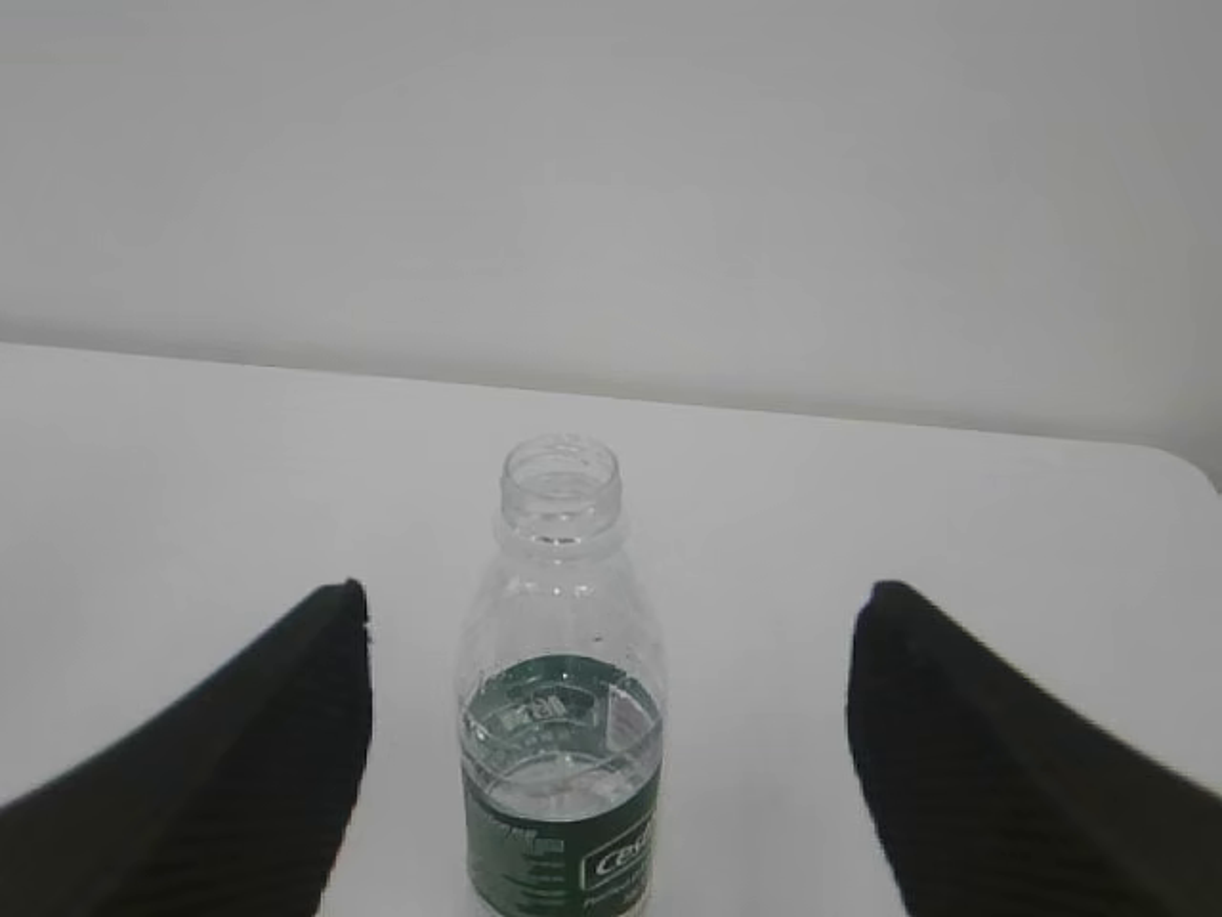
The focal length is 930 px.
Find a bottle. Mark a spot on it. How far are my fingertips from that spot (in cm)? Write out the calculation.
Where the fingertips would meet: pixel (606, 621), depth ≈ 12.1 cm
Bottle: pixel (562, 667), depth ≈ 24.6 cm
Ahead = object depth - fingertip depth = 24.6 - 12.1 = 12.5 cm
Right of the fingertips ≈ -1.3 cm
Down from the fingertips ≈ 3.8 cm
Total distance = √(ahead² + right² + down²) = √(12.5² + (-1.3)² + 3.8²) = 13.1 cm
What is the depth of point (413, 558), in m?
0.450
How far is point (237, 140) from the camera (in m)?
0.514
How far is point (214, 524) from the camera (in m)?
0.466
